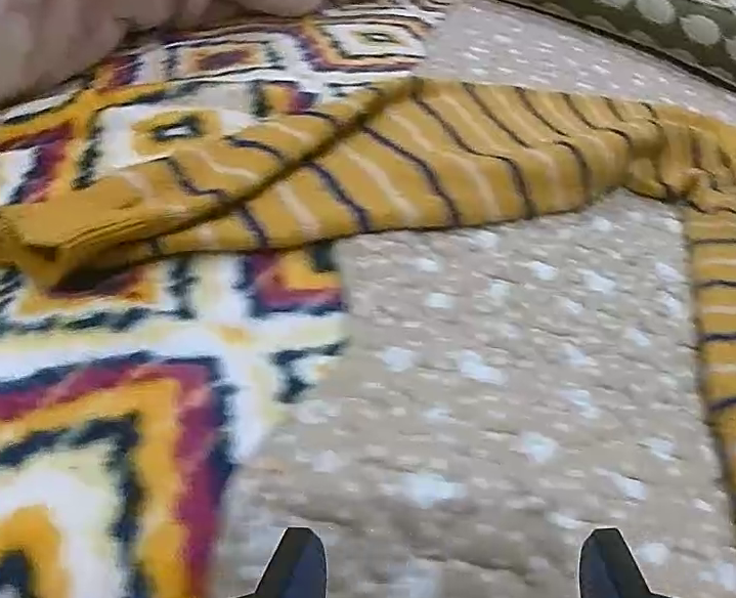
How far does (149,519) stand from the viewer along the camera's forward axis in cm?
14.8

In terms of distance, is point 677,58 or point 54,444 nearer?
point 54,444

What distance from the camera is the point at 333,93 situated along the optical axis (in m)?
0.379

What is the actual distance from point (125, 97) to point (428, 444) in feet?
0.882

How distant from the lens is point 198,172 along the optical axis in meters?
0.262

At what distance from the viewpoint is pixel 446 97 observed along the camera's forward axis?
36.7 cm

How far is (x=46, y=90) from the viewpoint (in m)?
0.344

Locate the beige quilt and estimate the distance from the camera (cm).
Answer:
(502,391), 19.9 cm

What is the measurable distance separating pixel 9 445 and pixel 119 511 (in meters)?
0.041

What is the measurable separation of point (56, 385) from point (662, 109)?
46.7 cm

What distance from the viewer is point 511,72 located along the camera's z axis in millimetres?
464

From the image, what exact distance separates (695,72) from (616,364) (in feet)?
1.827

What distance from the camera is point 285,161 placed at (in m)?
0.278

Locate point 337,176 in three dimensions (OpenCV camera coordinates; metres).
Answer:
(-0.015, -0.055, 0.282)

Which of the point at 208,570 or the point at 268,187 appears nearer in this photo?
the point at 208,570

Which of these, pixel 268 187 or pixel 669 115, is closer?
pixel 268 187

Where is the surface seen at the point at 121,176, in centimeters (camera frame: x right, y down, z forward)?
(-10.3, -5.2, 24.5)

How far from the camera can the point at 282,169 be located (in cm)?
27.9
